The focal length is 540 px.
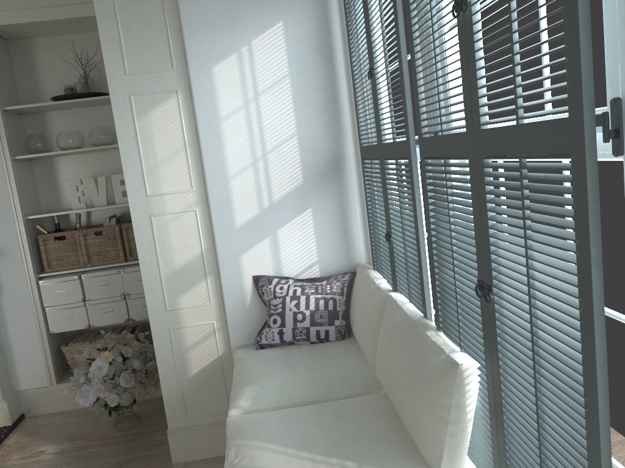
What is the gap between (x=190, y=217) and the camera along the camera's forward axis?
2.80m

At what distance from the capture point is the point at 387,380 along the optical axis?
192 cm

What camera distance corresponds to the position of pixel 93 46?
3891mm

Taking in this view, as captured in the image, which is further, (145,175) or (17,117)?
(17,117)

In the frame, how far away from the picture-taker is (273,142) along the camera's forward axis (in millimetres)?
2759

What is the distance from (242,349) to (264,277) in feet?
1.27

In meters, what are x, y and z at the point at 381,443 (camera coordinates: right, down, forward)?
(0.22, 0.66, 1.69)

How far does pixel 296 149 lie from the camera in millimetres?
2774

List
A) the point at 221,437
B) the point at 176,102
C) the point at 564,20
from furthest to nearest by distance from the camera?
the point at 221,437 > the point at 176,102 > the point at 564,20

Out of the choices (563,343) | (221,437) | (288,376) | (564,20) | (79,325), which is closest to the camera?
(564,20)

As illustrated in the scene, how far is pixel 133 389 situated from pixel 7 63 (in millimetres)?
2442

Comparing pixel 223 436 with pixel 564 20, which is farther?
pixel 223 436

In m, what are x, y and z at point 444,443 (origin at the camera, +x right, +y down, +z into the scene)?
(0.36, 0.58, 1.48)

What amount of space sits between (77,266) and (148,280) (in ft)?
4.09

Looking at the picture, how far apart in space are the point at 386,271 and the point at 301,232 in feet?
1.94

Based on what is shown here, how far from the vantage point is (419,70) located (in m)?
1.62

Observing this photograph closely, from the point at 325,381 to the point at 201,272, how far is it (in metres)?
0.98

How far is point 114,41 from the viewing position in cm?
265

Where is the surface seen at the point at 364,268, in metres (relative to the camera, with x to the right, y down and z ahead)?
(0.26, 0.18, 2.75)

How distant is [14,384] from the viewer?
378cm

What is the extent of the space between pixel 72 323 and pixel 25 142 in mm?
1272

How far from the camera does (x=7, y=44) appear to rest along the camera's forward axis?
3.83 m

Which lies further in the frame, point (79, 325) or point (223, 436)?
point (79, 325)
